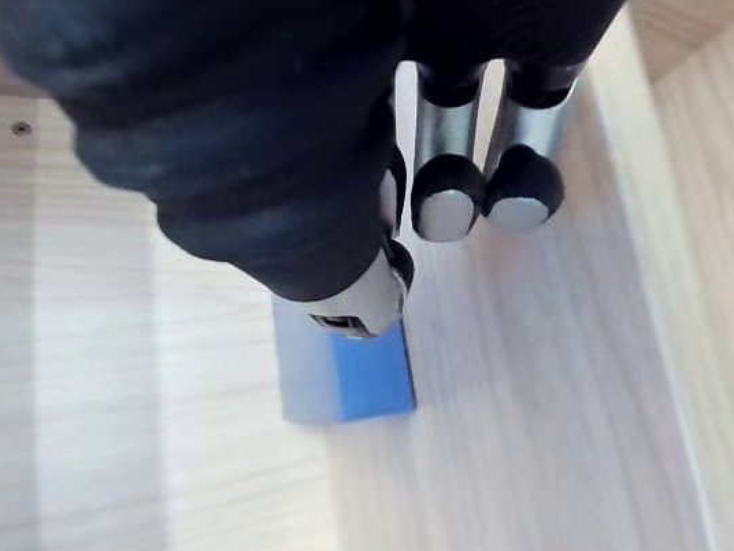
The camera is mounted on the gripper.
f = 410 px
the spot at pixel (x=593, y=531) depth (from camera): 11.2cm
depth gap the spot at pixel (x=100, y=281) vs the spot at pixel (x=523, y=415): 21.2cm
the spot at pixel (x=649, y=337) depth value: 9.5cm
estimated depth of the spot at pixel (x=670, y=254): 10.0cm
